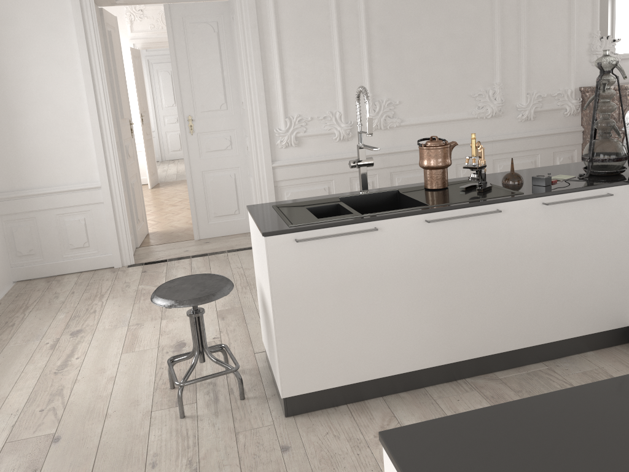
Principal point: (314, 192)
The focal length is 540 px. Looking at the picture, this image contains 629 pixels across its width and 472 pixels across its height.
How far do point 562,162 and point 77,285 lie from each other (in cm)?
508

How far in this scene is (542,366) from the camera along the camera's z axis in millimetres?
2742

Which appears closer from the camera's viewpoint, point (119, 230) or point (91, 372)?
point (91, 372)

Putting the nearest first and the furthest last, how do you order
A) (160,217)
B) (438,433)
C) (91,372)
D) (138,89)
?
(438,433) < (91,372) < (160,217) < (138,89)

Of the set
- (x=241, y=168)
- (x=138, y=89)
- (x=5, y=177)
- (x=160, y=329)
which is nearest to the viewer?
(x=160, y=329)

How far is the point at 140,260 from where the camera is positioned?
5.22m

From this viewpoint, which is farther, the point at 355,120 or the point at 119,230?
the point at 355,120

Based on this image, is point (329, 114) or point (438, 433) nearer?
point (438, 433)

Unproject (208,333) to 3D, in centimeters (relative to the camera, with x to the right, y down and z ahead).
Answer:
(-68, 90, 347)

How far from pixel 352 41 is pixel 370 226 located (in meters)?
3.24

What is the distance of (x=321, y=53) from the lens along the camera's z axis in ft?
17.1

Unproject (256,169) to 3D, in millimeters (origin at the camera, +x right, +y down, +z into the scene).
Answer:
(-559, -224, 5231)

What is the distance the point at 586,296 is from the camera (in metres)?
2.77

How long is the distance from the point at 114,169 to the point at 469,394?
367cm

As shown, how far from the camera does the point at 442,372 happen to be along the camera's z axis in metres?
2.65

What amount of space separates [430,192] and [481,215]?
1.28 feet

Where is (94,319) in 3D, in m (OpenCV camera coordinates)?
(-1.56, 0.90, 3.85)

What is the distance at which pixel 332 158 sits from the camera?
5349 mm

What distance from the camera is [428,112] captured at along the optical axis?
555cm

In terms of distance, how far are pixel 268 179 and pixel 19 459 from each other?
3.25 m

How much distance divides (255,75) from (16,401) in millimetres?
3268

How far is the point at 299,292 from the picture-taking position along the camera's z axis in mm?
2412

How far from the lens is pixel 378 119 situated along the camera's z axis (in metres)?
5.38
